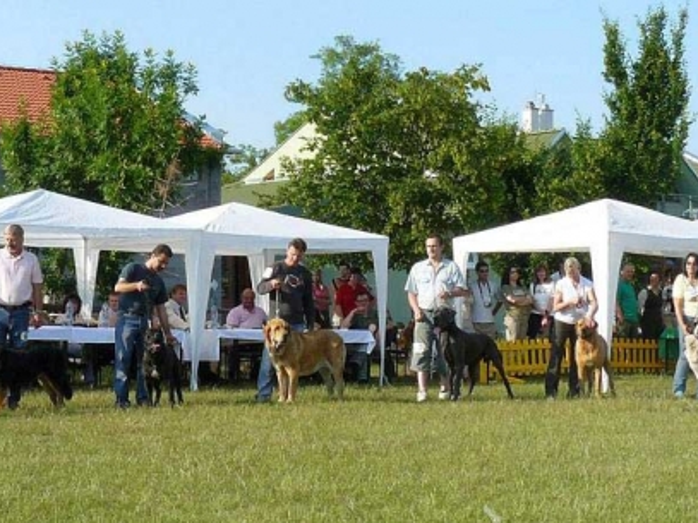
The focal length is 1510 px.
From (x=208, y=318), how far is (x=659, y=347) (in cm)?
627

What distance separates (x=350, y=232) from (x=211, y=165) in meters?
17.8

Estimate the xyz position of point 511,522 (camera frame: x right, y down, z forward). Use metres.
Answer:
(0.74, 1.18, 6.86)

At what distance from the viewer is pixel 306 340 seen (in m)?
14.0

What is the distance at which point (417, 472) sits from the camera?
858 cm

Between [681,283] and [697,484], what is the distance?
7.60 metres

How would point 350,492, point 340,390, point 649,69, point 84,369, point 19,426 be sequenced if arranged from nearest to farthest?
point 350,492
point 19,426
point 340,390
point 84,369
point 649,69

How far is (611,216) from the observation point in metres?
17.6

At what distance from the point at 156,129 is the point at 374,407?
19.1m

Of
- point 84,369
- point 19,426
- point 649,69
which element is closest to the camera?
point 19,426

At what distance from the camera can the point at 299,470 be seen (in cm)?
855

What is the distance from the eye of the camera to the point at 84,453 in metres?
9.39

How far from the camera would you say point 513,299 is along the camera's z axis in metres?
20.5

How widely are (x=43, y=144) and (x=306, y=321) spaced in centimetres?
1876

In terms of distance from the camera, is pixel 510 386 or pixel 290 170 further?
pixel 290 170

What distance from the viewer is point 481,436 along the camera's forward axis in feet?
34.8

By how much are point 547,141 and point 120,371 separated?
3284 centimetres

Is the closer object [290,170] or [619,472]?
[619,472]

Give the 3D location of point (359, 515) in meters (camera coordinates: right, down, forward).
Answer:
(0.05, 1.19, 7.05)

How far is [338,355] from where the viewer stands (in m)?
14.4

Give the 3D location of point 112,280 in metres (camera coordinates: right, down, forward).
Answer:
(-4.58, 0.36, 29.08)

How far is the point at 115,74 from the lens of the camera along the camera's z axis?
32.6m

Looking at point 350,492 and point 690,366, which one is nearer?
point 350,492
